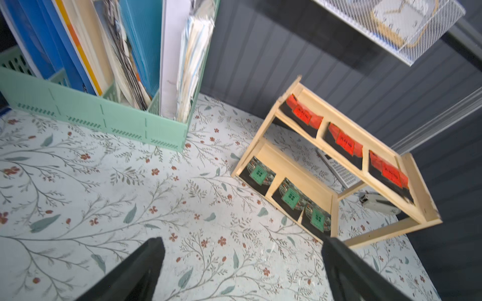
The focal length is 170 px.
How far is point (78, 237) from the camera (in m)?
0.263
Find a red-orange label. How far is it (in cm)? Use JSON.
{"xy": [345, 141], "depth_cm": 32.1}
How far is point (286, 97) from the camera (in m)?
0.304
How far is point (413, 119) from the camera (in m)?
0.644
